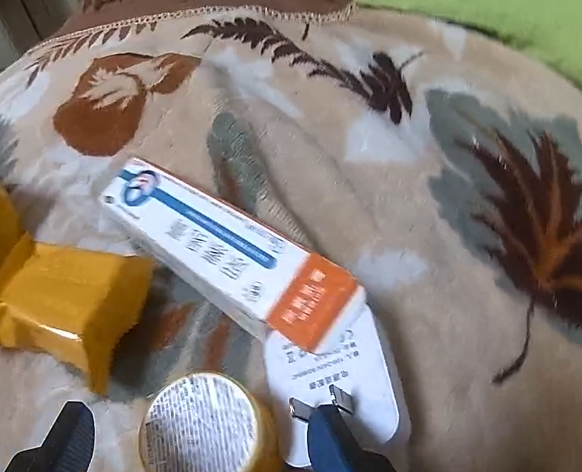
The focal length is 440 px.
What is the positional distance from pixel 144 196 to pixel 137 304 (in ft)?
0.158

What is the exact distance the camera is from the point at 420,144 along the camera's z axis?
22.4 centimetres

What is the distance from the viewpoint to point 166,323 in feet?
0.573

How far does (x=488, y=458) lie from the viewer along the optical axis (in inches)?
4.98

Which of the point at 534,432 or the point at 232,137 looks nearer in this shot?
the point at 534,432

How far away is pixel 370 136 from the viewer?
232mm

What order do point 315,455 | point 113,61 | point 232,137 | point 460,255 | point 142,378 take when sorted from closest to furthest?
point 315,455, point 142,378, point 460,255, point 232,137, point 113,61

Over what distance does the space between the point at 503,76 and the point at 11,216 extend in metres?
0.280

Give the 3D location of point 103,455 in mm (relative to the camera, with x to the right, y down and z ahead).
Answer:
(-70, 83, 140)

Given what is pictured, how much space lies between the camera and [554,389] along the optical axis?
0.123m

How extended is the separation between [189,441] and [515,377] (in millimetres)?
119

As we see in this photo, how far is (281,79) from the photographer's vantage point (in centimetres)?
27.5

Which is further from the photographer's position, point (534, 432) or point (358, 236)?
point (358, 236)

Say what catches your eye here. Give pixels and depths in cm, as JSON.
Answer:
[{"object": "white-and-orange carton", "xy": [232, 249], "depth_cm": 15.7}, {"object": "white plug adapter", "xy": [353, 369], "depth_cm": 12.7}, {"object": "small yellow round tin", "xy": [211, 440], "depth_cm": 10.6}, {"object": "yellow packet", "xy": [62, 306], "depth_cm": 14.8}]

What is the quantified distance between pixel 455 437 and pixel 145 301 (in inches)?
5.44

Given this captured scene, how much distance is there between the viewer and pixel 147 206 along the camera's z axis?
0.594 ft

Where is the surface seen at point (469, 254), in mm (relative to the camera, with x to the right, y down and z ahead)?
(79, 5, 181)

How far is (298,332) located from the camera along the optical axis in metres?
0.136
